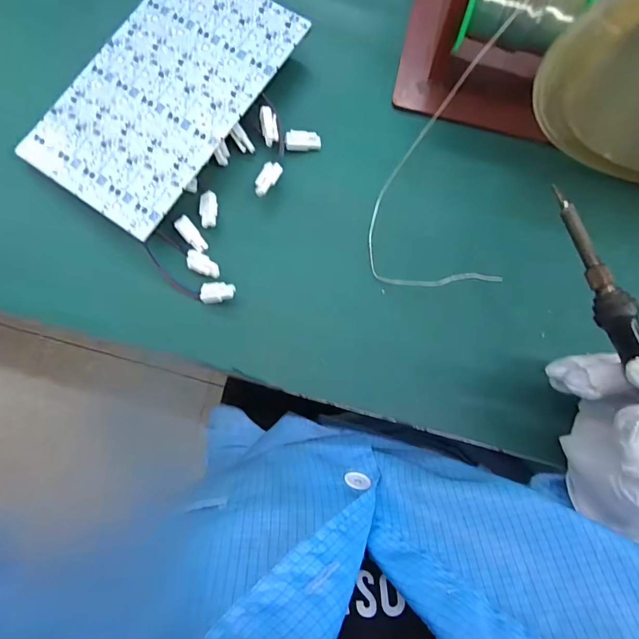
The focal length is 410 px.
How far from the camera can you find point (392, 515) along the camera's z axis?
0.258m

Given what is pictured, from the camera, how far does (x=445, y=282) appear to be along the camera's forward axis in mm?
304

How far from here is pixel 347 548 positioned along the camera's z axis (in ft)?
0.675

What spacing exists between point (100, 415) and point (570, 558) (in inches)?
41.08

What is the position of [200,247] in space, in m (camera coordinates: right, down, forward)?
(-0.083, -0.050, 0.312)

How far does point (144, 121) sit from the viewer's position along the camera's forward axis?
1.029 feet

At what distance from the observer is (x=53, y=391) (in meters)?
1.062

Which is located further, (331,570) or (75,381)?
(75,381)

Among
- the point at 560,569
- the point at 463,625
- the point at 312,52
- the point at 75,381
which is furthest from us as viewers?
the point at 75,381

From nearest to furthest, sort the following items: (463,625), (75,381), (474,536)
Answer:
(463,625) → (474,536) → (75,381)

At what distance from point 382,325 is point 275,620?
222mm

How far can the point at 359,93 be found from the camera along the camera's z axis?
1.110 feet

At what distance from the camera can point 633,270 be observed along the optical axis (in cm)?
36.4

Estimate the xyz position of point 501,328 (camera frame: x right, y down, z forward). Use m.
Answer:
(0.137, 0.008, 0.289)

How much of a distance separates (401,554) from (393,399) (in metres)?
0.124

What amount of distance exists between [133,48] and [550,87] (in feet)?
0.948

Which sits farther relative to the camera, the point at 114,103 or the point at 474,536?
the point at 114,103

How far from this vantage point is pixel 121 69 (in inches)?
13.00

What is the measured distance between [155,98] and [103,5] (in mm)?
142

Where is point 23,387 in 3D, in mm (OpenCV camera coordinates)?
(-711, 174, 1069)

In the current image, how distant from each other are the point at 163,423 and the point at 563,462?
0.848 meters

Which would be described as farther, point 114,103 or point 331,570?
point 114,103

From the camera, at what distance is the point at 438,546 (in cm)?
23.6
